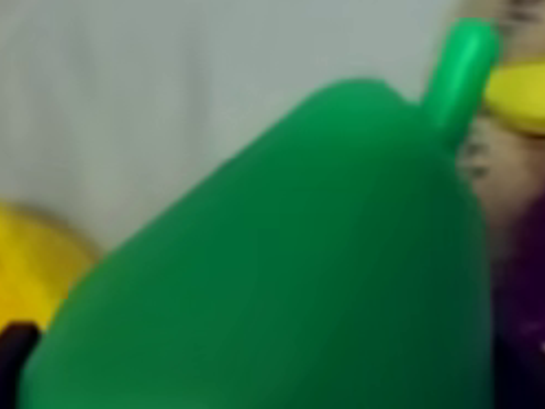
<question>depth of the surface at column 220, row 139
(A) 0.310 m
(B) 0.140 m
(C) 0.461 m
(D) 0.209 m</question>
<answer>(C)</answer>
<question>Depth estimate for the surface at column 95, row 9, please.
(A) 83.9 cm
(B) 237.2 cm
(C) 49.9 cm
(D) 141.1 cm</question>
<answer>(C)</answer>
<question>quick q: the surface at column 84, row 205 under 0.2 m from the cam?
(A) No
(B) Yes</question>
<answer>(A)</answer>
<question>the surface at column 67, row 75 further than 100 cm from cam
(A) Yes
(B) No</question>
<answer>(B)</answer>
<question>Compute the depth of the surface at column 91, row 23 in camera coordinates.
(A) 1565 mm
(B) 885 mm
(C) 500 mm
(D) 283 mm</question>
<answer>(C)</answer>
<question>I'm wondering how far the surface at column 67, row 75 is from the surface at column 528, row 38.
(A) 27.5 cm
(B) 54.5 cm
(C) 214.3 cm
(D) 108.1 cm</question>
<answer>(A)</answer>
